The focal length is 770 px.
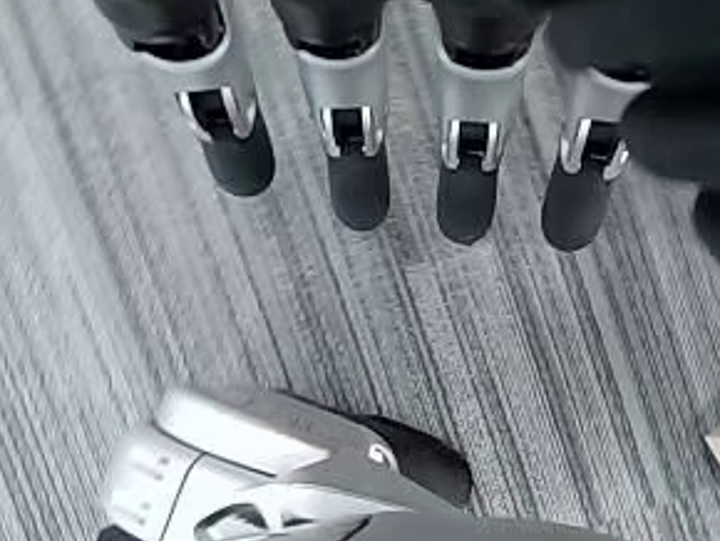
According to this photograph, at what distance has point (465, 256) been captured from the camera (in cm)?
62.4

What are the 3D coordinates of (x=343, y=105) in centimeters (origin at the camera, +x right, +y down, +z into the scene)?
(-0.3, -3.3, 16.9)

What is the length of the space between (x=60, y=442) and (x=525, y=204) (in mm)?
408

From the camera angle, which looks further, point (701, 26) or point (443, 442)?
point (443, 442)

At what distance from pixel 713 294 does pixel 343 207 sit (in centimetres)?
50.5

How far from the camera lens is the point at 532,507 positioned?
585 mm

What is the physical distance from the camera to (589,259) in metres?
0.624

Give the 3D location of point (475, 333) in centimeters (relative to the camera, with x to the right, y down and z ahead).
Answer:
(9.2, 5.0, 61.2)

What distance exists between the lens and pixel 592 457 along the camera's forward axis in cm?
59.2

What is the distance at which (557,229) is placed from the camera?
0.187 meters

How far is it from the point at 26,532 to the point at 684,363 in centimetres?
53.2

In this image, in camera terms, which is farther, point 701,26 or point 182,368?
point 182,368

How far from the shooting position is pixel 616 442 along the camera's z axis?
0.594 m

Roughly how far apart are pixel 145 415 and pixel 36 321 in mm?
109

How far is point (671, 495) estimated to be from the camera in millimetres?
586

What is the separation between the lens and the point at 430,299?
0.617 meters

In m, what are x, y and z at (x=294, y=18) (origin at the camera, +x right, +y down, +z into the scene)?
(-0.011, -0.041, 0.141)

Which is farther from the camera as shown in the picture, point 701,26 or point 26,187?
point 26,187

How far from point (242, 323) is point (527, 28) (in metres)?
0.499

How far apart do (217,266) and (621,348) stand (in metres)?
0.327

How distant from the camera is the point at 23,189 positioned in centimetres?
63.3
